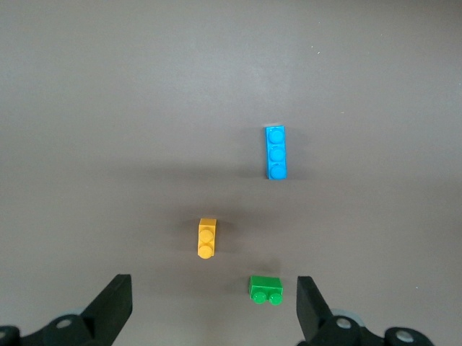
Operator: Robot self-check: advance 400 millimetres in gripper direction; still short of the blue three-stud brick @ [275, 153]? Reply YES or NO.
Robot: NO
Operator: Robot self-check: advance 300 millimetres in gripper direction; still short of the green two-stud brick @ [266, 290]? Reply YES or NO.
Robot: YES
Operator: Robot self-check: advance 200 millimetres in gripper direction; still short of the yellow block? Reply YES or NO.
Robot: YES
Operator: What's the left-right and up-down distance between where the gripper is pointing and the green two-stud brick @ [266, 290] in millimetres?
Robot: Right: 74 millimetres; down: 196 millimetres
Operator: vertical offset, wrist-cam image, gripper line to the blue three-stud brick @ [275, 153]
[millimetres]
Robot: Up: 74 millimetres
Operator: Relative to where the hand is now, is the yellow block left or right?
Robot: Left
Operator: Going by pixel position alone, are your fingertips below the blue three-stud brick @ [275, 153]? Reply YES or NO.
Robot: YES
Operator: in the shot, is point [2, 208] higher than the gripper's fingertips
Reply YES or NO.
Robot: YES
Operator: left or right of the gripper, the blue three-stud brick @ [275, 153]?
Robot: Right
